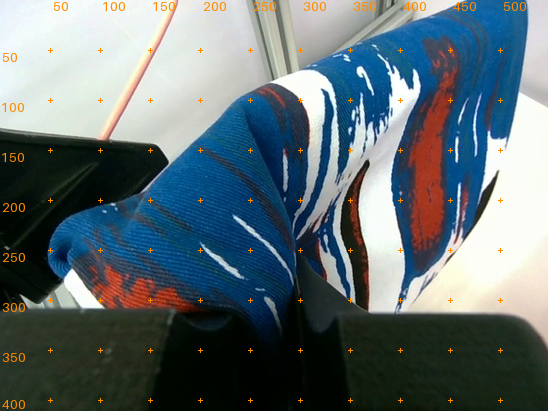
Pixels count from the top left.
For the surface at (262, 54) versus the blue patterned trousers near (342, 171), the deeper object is the surface at (262, 54).
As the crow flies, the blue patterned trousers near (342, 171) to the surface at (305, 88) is 3.5 centimeters.
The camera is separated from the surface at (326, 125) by 11.7 centimeters.
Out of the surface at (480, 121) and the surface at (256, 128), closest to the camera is the surface at (256, 128).
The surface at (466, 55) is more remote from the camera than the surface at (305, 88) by 4.1 centimeters.
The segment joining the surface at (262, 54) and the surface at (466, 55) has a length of 38.0 centimeters.
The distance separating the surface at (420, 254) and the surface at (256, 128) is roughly 13.1 centimeters.
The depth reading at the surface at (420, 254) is 18.5 centimeters.
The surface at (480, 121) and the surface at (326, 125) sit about 11.8 centimeters from each other.
